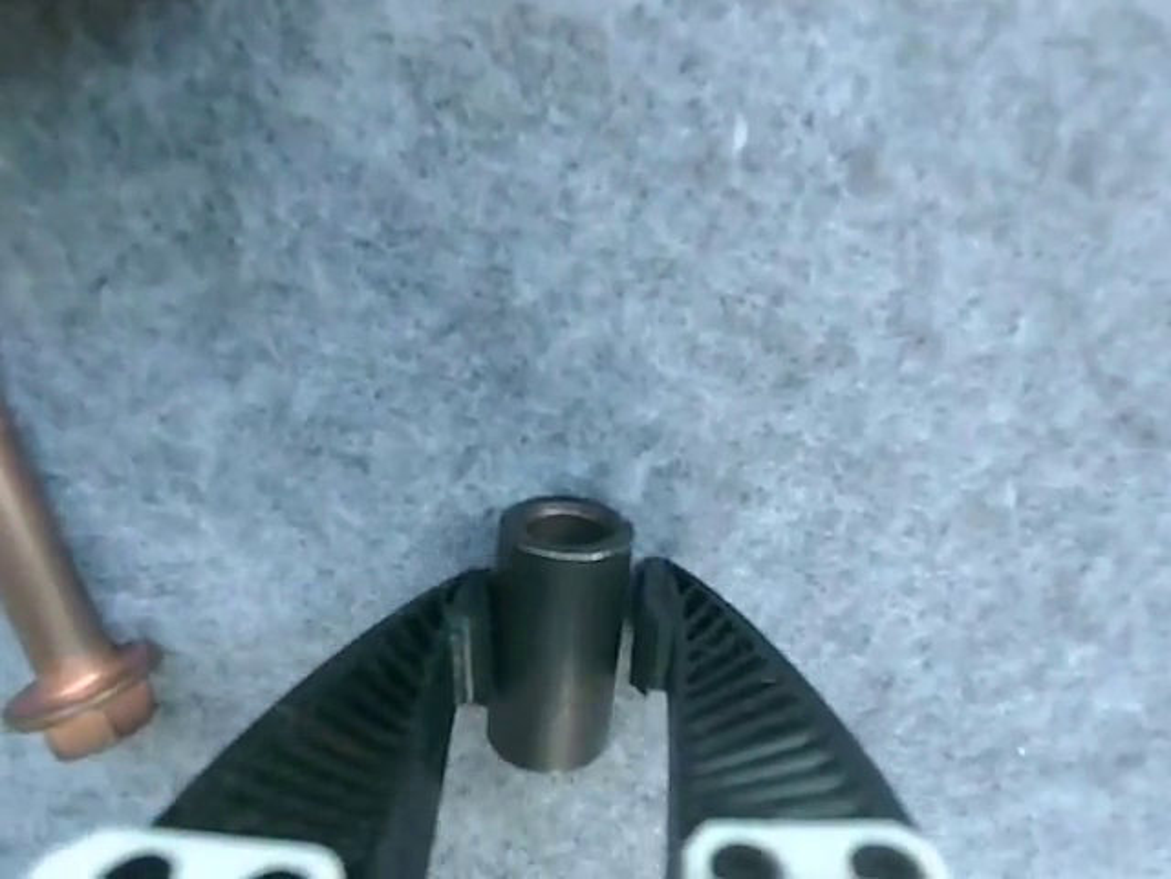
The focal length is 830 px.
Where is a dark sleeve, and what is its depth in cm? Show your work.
Pixel: (558, 647)
Edges: (534, 770), (574, 496)
Apparent size = sqrt((574 - 534)^2 + (770 - 496)^2) = 277 px
Actual size ≈ 3.8 cm
Depth = focal length * actual size / apparent size = 830 * 3.8 / 277 = 11.4 cm
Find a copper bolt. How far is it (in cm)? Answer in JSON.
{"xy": [42, 579], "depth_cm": 11.1}
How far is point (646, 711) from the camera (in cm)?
12.8
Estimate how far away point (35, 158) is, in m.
0.100
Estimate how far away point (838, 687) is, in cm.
12.6
